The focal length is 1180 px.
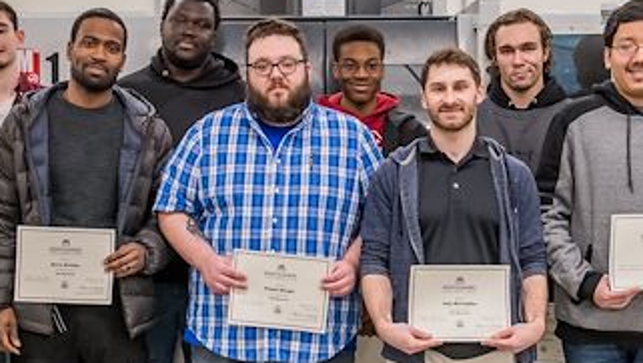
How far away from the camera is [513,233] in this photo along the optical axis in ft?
10.0

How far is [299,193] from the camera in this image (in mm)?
3132

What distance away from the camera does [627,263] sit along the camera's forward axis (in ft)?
9.85

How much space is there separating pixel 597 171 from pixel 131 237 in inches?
50.6

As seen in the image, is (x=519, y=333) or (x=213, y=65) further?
(x=213, y=65)

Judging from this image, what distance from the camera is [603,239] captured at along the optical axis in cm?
307

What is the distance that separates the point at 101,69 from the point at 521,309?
1.33 m

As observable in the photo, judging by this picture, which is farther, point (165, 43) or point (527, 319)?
point (165, 43)

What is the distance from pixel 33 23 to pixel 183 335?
81.2 inches

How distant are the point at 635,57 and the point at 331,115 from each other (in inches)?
32.4

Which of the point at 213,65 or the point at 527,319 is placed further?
the point at 213,65

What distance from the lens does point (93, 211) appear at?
329 cm

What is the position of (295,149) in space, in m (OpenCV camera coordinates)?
(-0.07, -0.09, 3.17)

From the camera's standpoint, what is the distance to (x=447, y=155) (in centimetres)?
310

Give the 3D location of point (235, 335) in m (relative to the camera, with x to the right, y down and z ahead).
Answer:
(-0.23, 0.41, 3.14)

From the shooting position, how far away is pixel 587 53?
426 cm

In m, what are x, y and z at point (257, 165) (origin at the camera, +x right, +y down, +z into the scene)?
(-0.17, -0.04, 3.15)

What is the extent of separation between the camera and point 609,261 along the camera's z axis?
3026 mm

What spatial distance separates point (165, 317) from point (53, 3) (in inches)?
178

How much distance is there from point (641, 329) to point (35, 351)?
1.65 meters

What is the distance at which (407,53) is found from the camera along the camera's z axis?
467 cm
